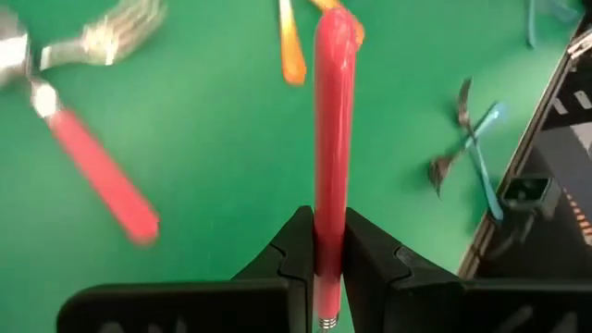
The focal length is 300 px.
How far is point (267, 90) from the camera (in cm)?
26.5
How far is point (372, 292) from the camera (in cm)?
7.2
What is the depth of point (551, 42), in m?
0.479
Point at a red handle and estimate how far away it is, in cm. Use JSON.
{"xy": [128, 204], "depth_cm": 21.0}
